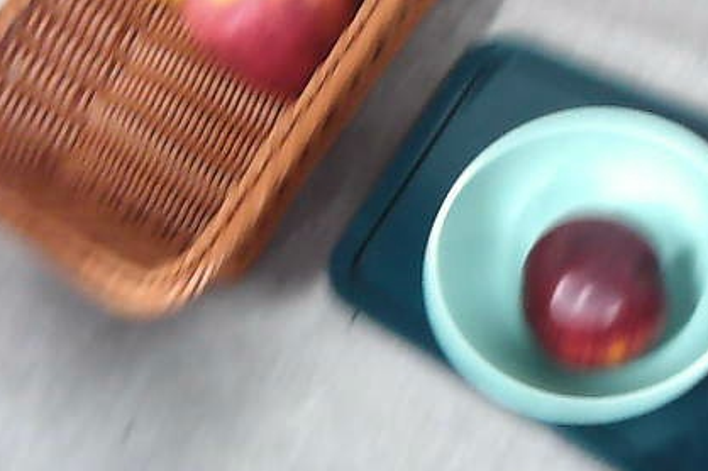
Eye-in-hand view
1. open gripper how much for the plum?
About 0.053 meters, judging by the image.
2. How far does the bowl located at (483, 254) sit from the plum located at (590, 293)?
Somewhere around 0.058 meters.
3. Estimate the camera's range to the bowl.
Close to 0.321 meters.
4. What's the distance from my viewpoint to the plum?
Somewhere near 0.281 meters.
